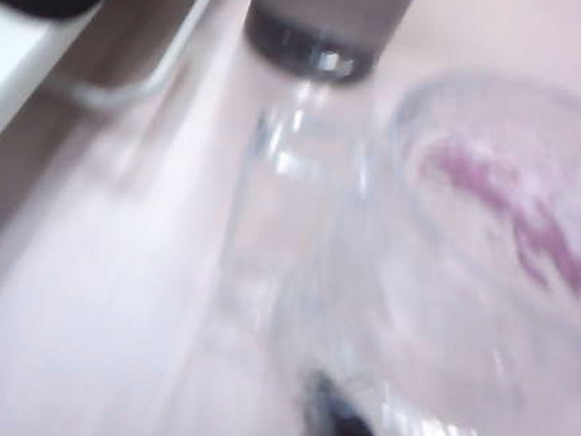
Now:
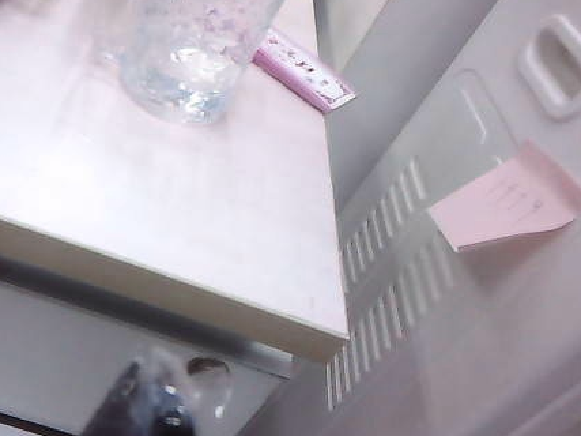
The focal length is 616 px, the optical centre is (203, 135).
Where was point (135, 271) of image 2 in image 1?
out of view
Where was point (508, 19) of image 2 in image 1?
out of view
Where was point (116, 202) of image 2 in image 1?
out of view
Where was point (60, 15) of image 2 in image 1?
[173, 173]
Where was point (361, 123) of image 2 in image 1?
out of view
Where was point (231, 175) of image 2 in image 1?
out of view
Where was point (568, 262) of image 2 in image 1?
out of view
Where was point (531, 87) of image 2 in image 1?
out of view
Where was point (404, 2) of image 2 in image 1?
out of view
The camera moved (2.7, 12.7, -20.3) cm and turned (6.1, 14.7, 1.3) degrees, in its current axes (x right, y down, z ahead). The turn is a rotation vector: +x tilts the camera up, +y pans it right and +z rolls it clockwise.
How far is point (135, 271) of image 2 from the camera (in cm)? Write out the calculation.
Same point in image 1: out of view, so can't triangulate
Depth: about 30.2 cm
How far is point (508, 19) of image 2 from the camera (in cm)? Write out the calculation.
Same point in image 1: out of view, so can't triangulate
Depth: about 45.3 cm
